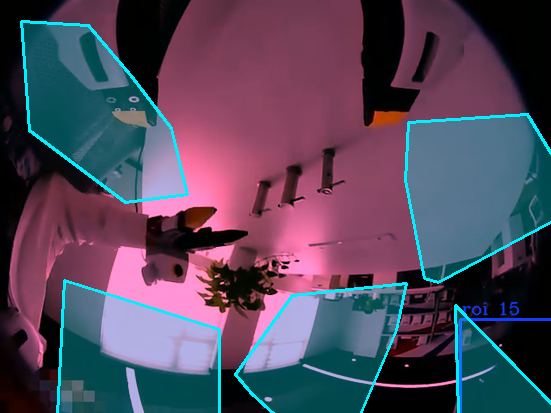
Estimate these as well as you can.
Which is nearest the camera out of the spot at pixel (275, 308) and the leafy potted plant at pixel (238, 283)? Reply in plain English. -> Between the spot at pixel (275, 308) and the leafy potted plant at pixel (238, 283), the one more in the foreground is the leafy potted plant at pixel (238, 283).
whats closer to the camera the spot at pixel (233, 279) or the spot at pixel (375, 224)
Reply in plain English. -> Between the spot at pixel (233, 279) and the spot at pixel (375, 224), the one that comes first in depth is the spot at pixel (375, 224).
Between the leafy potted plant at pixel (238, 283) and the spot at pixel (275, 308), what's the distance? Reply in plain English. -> The spot at pixel (275, 308) lies at a distance from the leafy potted plant at pixel (238, 283) of about 2800mm.
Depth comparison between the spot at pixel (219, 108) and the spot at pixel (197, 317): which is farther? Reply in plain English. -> Between the spot at pixel (219, 108) and the spot at pixel (197, 317), the greater distance from the camera belongs to the spot at pixel (197, 317).
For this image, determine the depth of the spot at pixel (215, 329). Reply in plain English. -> From the lens, the spot at pixel (215, 329) is about 2220mm away.
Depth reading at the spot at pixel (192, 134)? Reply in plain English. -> Along the camera's viewing axis, the spot at pixel (192, 134) is 262mm out.
